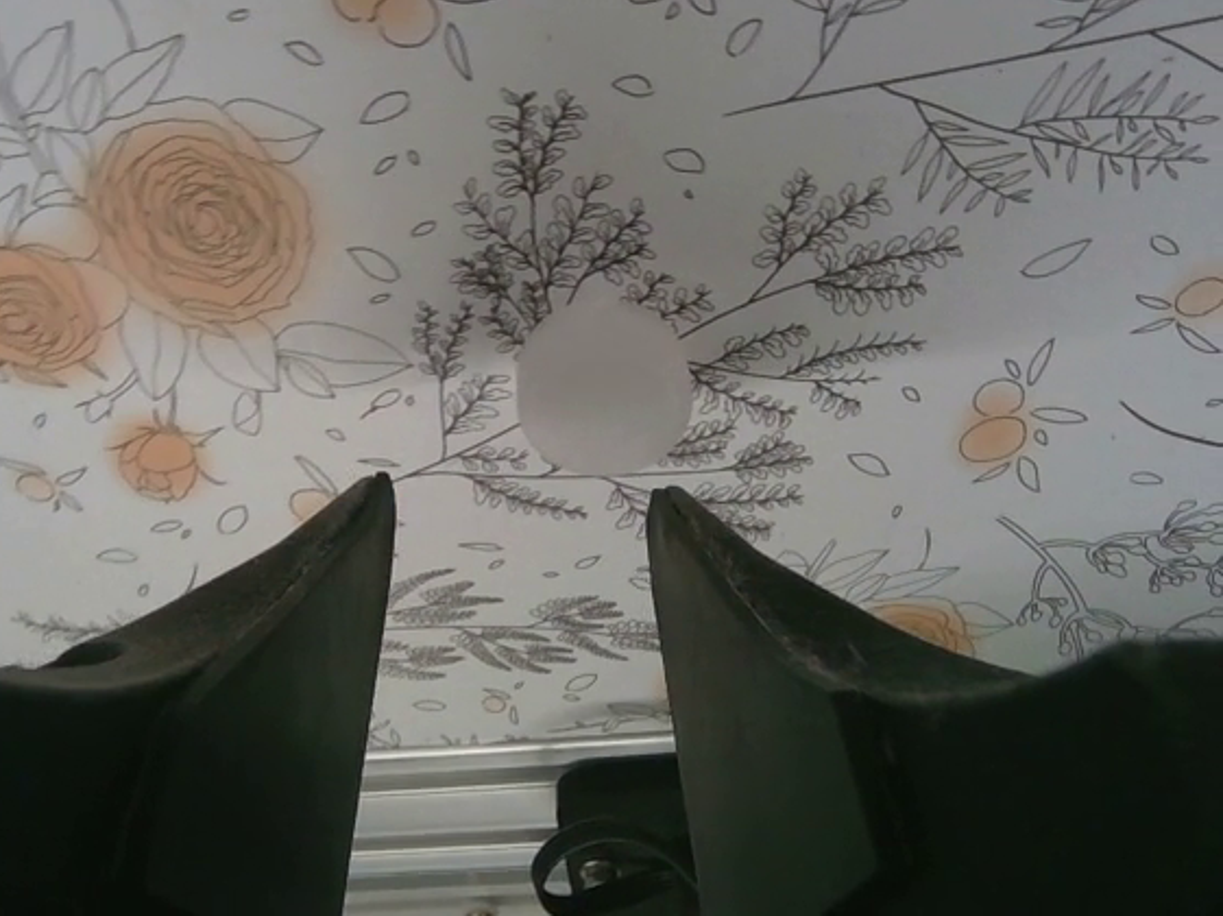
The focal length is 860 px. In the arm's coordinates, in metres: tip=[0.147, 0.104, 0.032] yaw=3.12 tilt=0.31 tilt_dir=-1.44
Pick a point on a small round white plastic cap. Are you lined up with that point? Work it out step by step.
Small round white plastic cap: pixel (600, 369)
Going straight down, the gripper lands at: (527, 420)
Offset right in the image ~ 0.014 m
Offset up in the image ~ 0.012 m
Image right, in the arm's axes = (cos(yaw), sin(yaw)) = (cos(3.12), sin(3.12)) = (-1.000, 0.022)
Image up, in the arm's axes = (-sin(yaw), cos(yaw)) = (-0.022, -1.000)
Move = offset right * image right + offset up * image up = 0.014 * (-1.000, 0.022) + 0.012 * (-0.022, -1.000) = (-0.014, -0.012) m
New position = tip + move = (0.147, 0.104) + (-0.014, -0.012) = (0.133, 0.092) m
Length of the move = sqrt((-0.014)**2 + (-0.012)**2) = 0.018 m
Lined up (within 0.02 m)? 0.018 < 0.02, so yes
